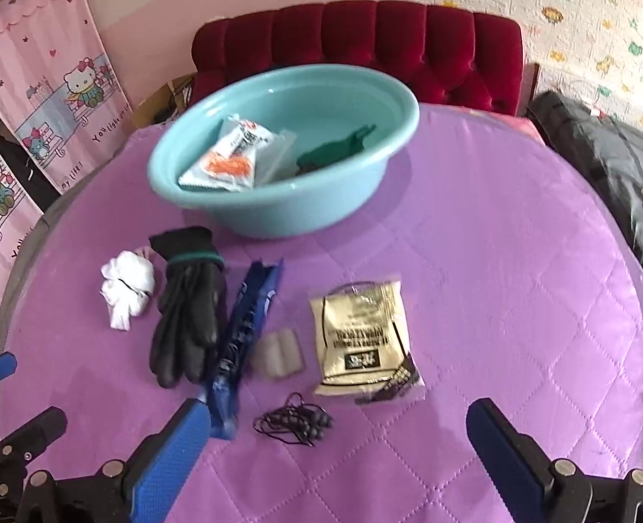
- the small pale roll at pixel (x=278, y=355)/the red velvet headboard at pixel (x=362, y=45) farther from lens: the red velvet headboard
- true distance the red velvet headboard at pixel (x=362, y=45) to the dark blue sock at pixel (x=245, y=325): 109.3 cm
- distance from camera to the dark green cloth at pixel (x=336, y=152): 31.1 cm
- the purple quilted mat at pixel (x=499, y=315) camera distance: 21.8 cm
